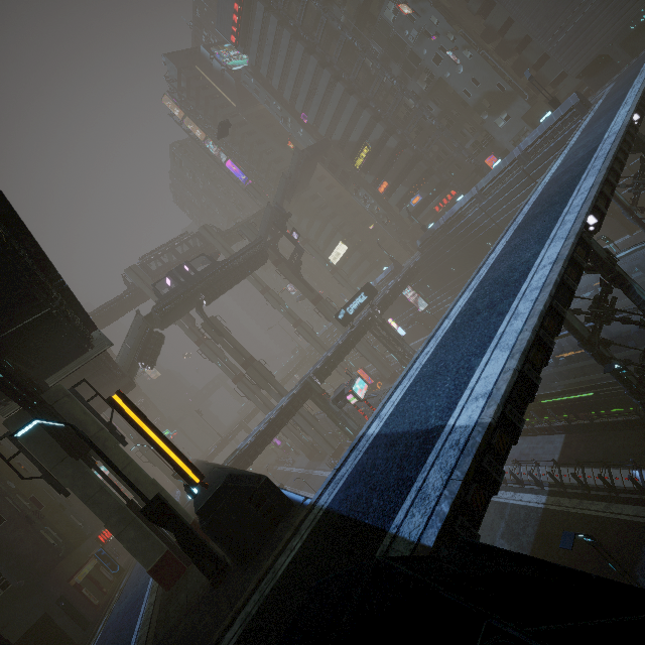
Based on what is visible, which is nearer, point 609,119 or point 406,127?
point 609,119

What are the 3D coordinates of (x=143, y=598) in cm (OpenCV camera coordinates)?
(-813, 1252, 1465)

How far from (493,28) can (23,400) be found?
5757 centimetres

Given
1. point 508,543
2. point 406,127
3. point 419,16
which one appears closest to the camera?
point 508,543

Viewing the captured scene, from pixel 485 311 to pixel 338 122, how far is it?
57.2m

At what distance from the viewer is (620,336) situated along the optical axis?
17406mm

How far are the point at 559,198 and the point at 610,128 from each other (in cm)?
718

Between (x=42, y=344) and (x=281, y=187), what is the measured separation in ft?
148

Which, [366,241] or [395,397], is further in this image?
[366,241]

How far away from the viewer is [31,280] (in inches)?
427

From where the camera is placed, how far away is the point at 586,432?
1872 cm

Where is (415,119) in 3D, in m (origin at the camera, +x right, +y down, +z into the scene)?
(14.46, -31.50, 50.03)

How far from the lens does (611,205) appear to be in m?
31.8

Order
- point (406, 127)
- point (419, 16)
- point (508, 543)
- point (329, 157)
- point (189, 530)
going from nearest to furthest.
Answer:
point (189, 530) < point (508, 543) < point (419, 16) < point (406, 127) < point (329, 157)

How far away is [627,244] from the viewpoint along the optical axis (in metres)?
31.2

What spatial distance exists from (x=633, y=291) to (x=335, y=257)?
228 feet

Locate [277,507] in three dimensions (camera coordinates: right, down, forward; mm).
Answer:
(-1267, 5224, 9109)

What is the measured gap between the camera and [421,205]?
55.2 metres

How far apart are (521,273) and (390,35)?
52.4 m

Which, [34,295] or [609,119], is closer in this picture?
[34,295]

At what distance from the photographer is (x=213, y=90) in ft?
248

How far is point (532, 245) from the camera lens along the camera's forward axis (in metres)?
11.1

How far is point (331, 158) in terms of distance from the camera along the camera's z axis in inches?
2459
